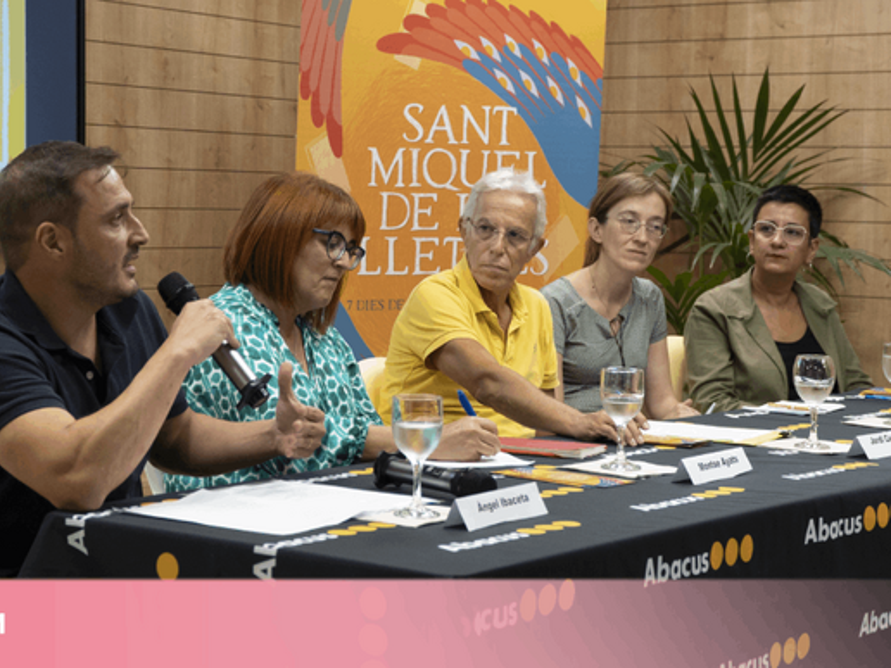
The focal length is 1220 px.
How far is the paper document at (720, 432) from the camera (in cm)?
236.5
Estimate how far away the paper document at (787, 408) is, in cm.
276.6
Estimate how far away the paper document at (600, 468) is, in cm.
198.5
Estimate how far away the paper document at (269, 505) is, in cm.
164.2
